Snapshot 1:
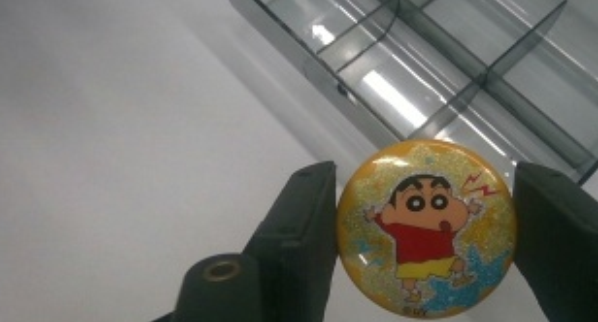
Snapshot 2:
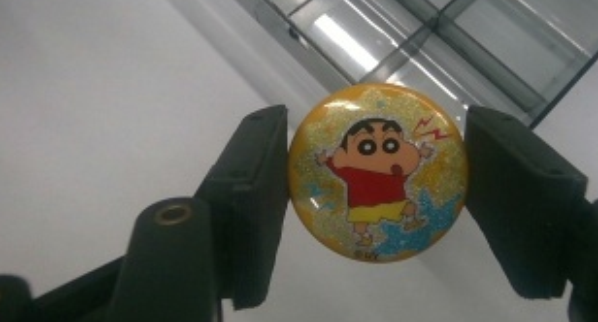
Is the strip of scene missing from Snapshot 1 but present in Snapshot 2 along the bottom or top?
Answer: bottom
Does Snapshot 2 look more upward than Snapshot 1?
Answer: no
